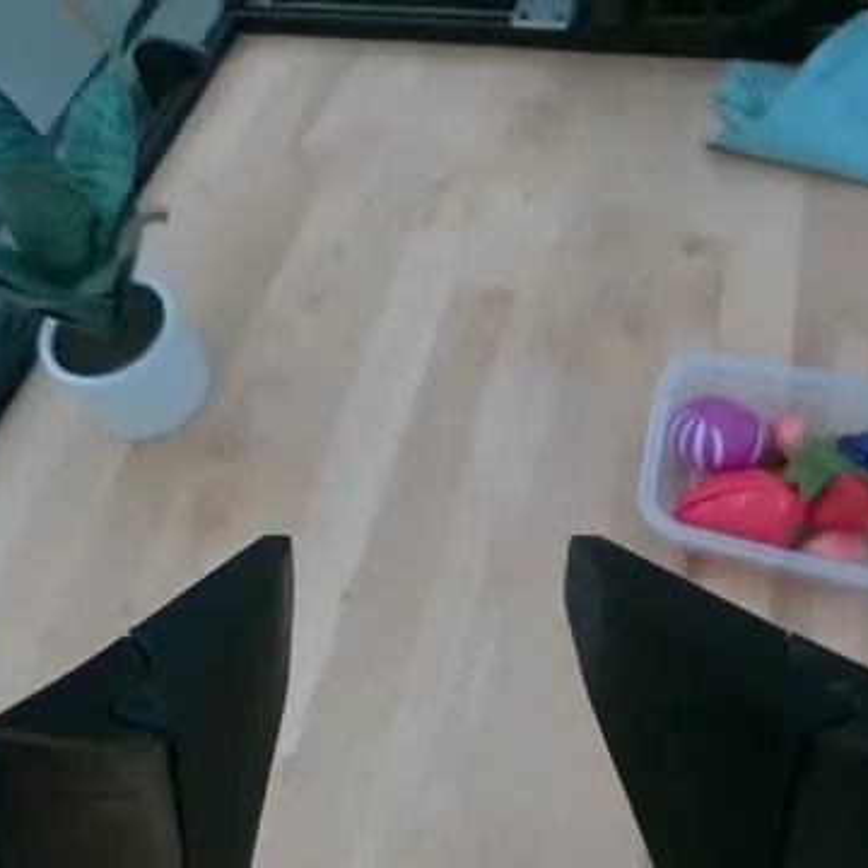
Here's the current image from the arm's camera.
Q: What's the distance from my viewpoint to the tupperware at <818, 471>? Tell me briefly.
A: Around 0.426 m.
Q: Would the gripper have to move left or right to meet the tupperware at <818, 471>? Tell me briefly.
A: Easy: right.
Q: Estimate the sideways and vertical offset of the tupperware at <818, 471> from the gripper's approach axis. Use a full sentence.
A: The gripper should go 0.237 m to the right and 0.105 m down.
